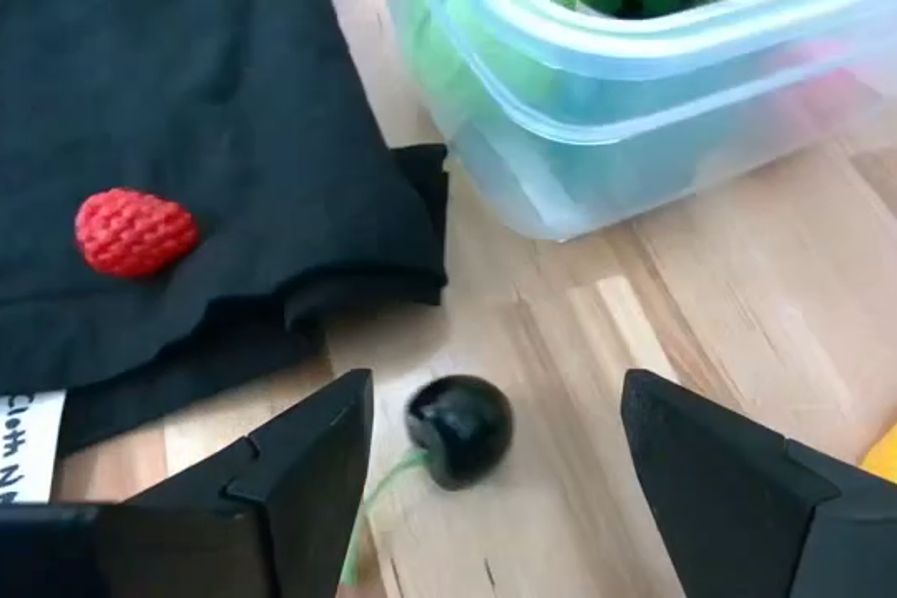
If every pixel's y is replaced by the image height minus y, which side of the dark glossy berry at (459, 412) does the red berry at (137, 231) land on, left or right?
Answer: Left.
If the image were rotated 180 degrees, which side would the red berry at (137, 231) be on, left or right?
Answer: Right.
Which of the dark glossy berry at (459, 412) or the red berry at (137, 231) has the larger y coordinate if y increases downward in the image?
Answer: The dark glossy berry.
